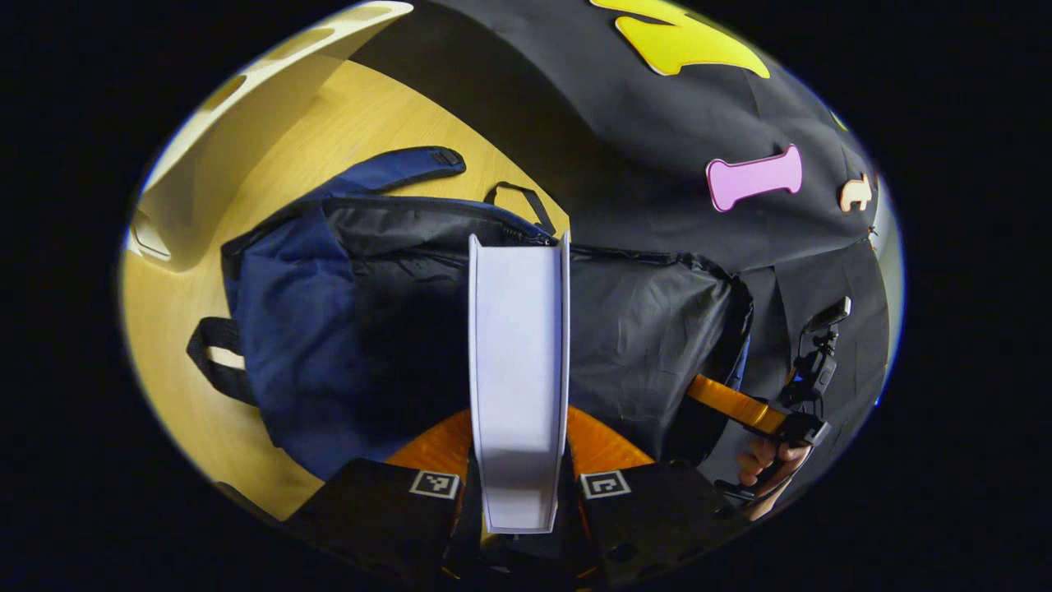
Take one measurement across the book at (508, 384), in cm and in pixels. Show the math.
Real span ≈ 4.1 cm
Edges: (469, 384), (569, 384)
Span in pixels = 569 - 469 = 100 px
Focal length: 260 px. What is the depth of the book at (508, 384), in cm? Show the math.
Depth = focal length · real span / span in pixels = 260 · 4.1 / 100 = 10.7 cm
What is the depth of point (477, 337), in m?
0.103
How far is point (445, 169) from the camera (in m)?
0.286
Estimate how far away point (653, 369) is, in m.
0.167
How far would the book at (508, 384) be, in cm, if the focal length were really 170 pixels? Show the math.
Depth = focal length · real span / span in pixels = 170 · 4.1 / 100 = 7.0 cm
